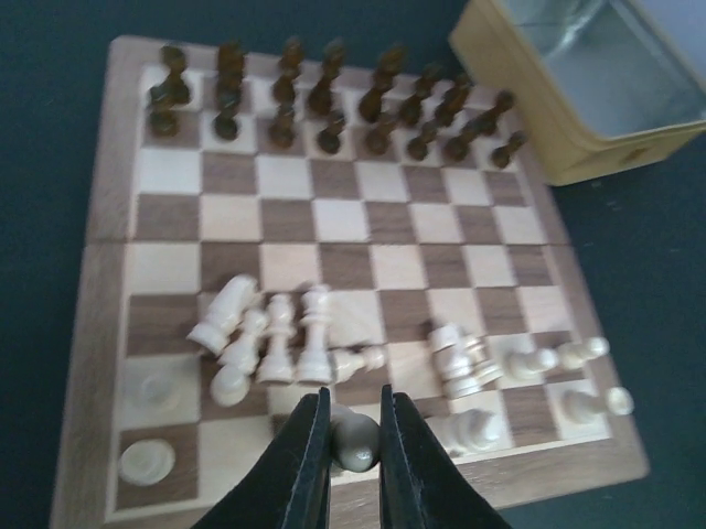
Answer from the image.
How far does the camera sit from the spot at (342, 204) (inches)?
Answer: 10.0
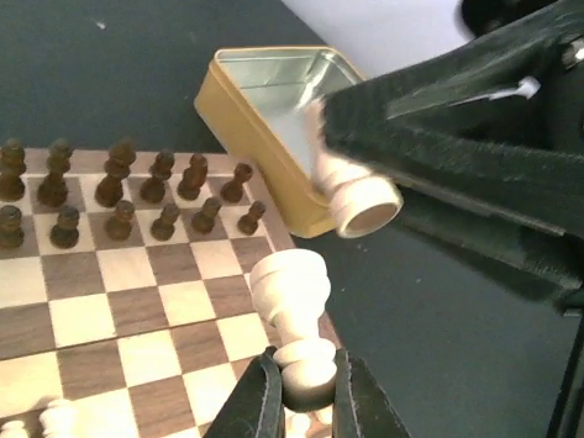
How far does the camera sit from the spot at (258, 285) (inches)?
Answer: 4.1
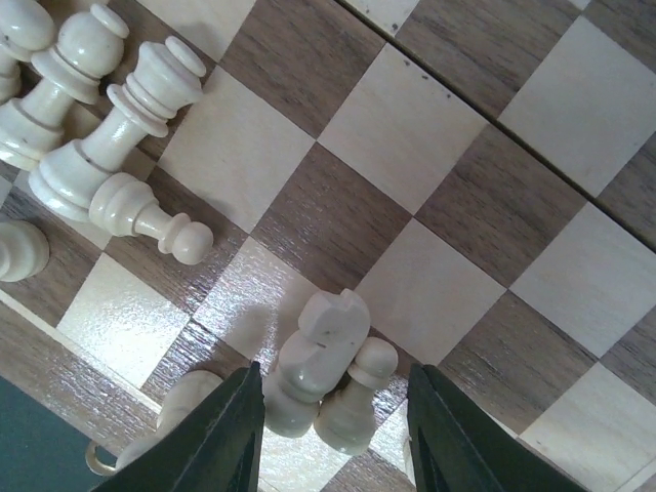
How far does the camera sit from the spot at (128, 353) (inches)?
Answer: 4.6
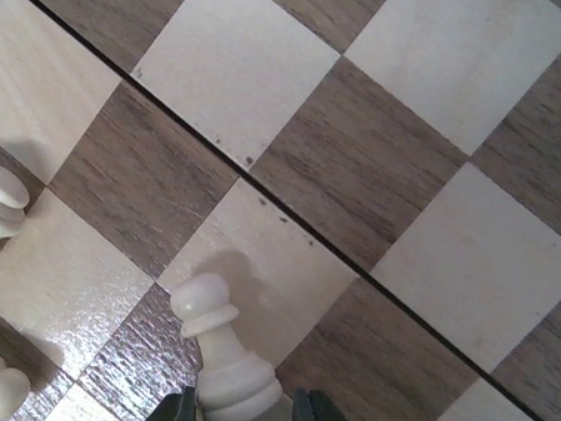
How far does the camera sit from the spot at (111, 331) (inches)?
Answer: 3.9
